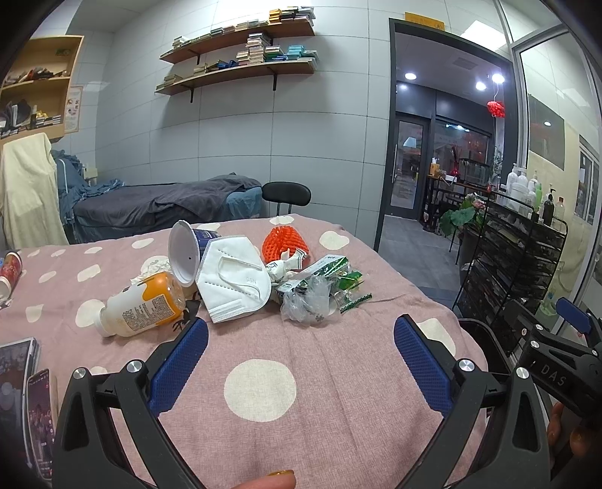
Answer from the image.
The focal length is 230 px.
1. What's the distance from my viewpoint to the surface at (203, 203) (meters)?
Somewhere near 0.906 meters.
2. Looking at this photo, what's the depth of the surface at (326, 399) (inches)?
Depth: 6.5 inches.
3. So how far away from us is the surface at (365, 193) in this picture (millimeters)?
Its depth is about 1372 millimeters.
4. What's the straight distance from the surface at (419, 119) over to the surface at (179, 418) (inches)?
approx 191.5 inches
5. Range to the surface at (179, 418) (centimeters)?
I'd say 13.4 centimeters.
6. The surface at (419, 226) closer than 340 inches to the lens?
yes
